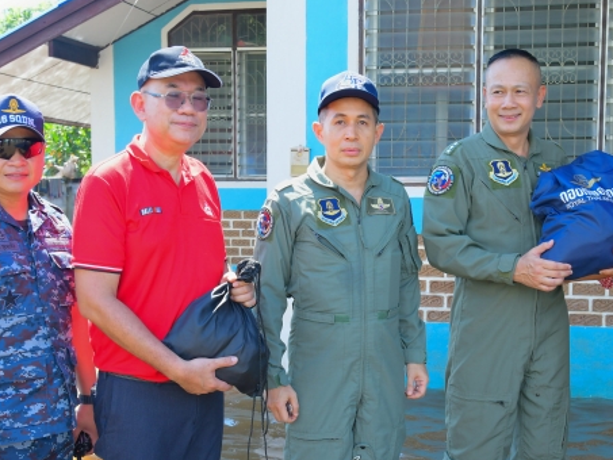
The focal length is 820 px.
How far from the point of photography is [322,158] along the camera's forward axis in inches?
139

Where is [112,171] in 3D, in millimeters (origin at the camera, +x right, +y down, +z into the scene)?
(-667, -201, 2871)

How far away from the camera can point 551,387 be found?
11.3 feet

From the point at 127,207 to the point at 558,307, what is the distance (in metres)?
1.85

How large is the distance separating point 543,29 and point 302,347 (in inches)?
142

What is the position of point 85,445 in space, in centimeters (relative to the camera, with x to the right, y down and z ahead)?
(-82, 80, 304)

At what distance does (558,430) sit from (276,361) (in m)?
1.27

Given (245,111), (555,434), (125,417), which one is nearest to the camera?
(125,417)

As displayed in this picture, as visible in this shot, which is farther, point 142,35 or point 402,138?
point 142,35

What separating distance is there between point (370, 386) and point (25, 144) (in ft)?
5.16

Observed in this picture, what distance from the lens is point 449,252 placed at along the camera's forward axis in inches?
133

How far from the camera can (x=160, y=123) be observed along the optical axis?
295 cm

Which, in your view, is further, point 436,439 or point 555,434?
point 436,439

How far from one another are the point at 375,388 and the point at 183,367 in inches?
34.1

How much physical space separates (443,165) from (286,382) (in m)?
1.13

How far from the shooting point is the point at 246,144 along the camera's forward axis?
29.5ft

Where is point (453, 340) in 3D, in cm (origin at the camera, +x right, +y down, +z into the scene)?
(65, 48, 356)

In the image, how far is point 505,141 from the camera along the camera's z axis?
3.52m

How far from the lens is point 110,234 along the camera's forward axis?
2.81 meters

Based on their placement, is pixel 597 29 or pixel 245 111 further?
pixel 245 111

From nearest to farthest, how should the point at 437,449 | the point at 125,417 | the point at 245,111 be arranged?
the point at 125,417 < the point at 437,449 < the point at 245,111

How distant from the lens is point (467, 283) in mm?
3549

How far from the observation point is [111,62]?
930 centimetres
